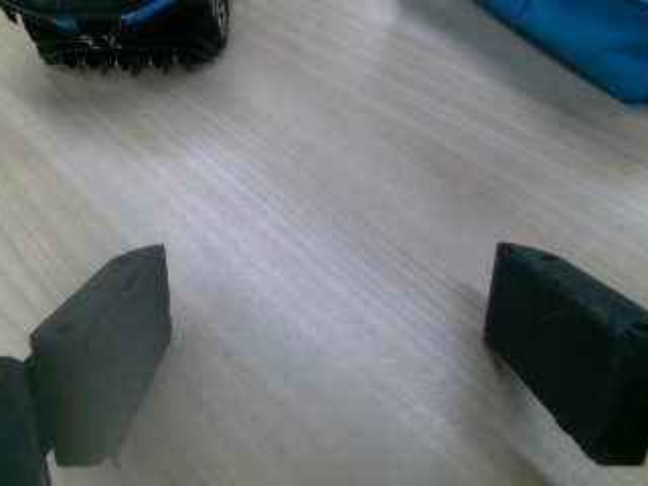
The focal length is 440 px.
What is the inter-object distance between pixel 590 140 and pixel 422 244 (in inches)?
2.45

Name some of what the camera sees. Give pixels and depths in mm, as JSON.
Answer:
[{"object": "pack", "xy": [610, 39], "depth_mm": 127}]

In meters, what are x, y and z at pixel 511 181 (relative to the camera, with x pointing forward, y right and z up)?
(0.126, 0.052, 0.017)

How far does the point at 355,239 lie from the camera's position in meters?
0.116

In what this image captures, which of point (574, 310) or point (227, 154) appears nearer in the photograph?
point (574, 310)

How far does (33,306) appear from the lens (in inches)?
4.13

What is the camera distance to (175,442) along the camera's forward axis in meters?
0.092

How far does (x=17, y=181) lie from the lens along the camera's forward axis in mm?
123

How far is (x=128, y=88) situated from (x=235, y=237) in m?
0.071

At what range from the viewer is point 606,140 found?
133mm

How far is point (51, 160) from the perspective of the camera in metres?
0.127

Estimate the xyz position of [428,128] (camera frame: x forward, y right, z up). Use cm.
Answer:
(13.5, 3.1, 3.4)

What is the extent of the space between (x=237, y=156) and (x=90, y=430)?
87mm

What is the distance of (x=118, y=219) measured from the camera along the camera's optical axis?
11.8 centimetres

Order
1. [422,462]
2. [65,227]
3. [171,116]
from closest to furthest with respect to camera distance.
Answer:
[422,462] < [65,227] < [171,116]

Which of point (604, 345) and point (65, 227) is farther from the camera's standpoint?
point (65, 227)

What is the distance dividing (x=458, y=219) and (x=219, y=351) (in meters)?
0.070

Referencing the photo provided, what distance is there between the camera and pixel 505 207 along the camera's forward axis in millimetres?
122
